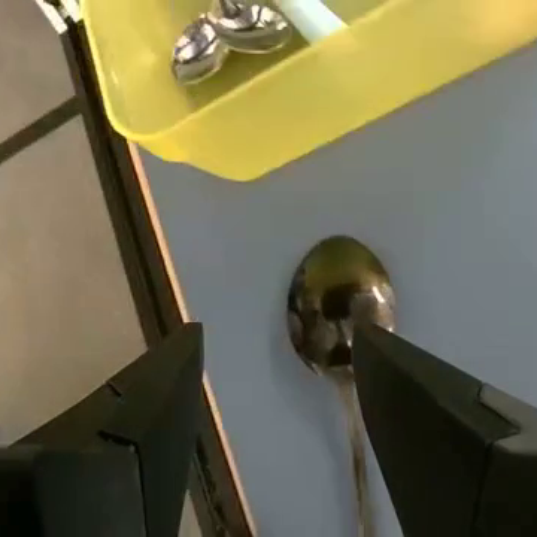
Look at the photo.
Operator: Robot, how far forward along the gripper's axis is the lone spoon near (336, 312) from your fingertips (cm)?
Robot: In the pointing direction, the distance still to close between the jaws and the lone spoon near (336, 312) is 6 cm.
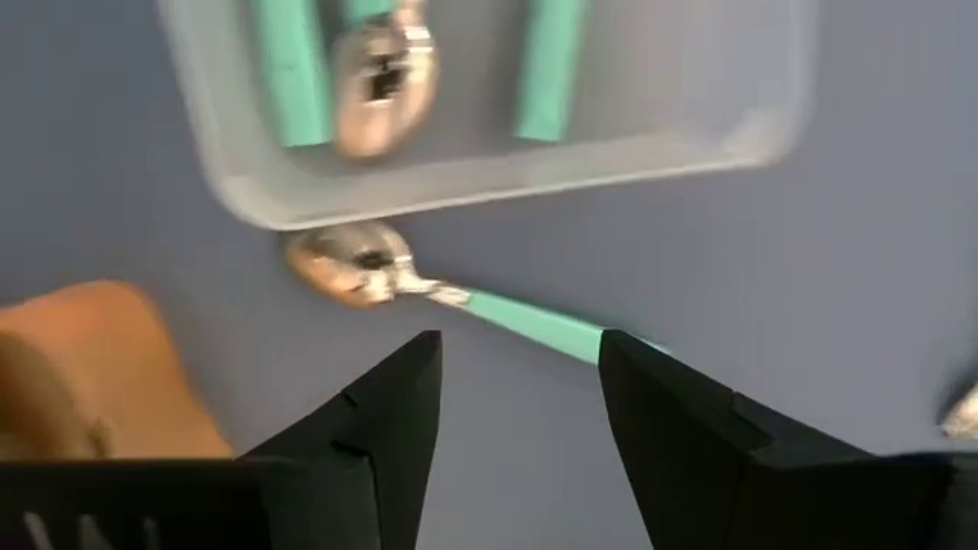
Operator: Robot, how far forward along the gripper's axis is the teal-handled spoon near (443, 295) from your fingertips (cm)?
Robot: In the pointing direction, the distance still to close between the jaws and the teal-handled spoon near (443, 295) is 11 cm.
